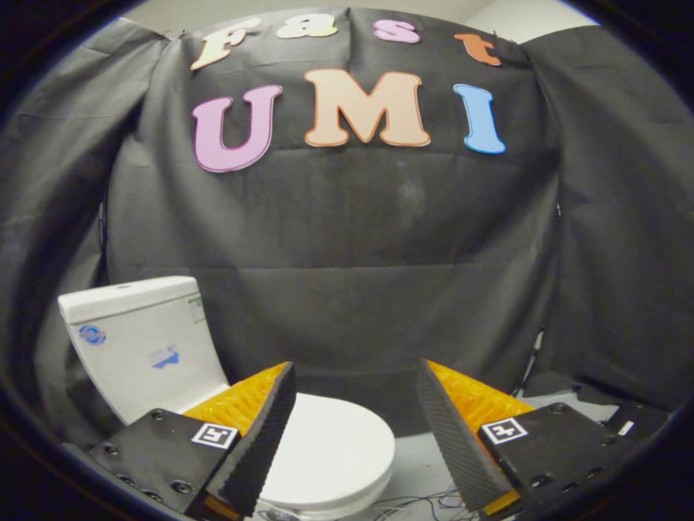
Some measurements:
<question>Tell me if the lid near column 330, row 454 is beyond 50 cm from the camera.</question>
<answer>no</answer>
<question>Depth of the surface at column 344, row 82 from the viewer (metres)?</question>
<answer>0.563</answer>
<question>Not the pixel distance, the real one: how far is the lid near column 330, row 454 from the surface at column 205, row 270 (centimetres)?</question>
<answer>61.3</answer>
